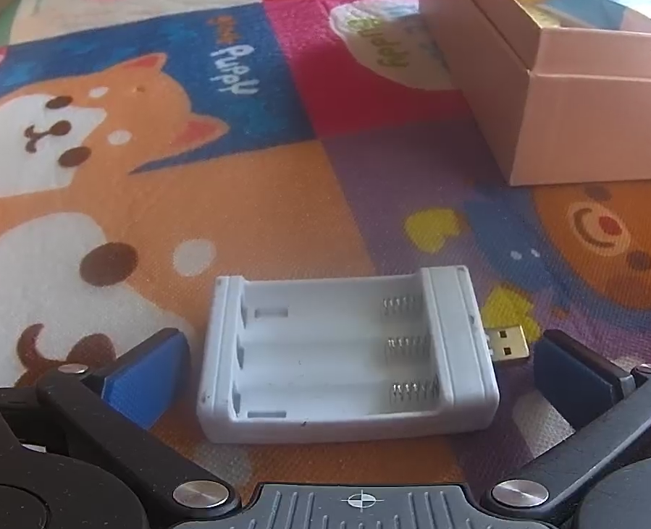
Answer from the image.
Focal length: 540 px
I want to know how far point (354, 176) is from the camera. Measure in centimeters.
Somewhere near 21.9 cm.
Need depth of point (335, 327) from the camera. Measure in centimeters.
Roughly 14.8 cm from the viewpoint.
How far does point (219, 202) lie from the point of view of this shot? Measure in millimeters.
The depth is 212 mm.
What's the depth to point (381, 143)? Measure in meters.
Somewhere near 0.235 m.
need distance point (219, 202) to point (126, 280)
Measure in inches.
Around 2.0 in, point to point.
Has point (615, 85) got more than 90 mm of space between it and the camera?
yes
